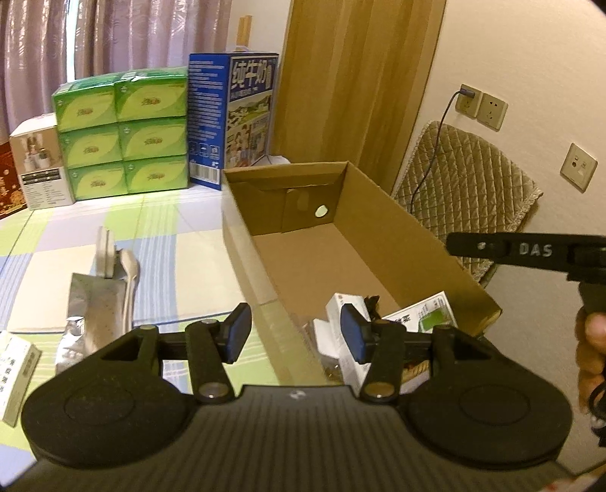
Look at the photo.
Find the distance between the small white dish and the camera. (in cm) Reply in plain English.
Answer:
I can't find the small white dish in this picture.
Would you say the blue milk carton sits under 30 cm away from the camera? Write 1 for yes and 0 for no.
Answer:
0
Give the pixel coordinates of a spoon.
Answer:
[129, 273]
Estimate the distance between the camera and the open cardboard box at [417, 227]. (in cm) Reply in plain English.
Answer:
Looking through the camera, the open cardboard box at [417, 227] is about 34.6 cm away.
